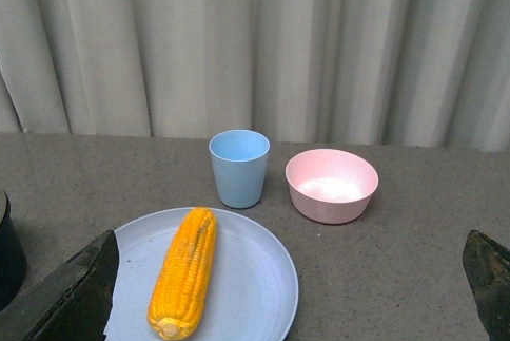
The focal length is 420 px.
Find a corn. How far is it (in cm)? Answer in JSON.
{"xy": [178, 297], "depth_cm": 36.9}
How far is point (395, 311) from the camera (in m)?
0.418
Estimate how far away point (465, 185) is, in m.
0.609
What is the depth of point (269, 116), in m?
0.719
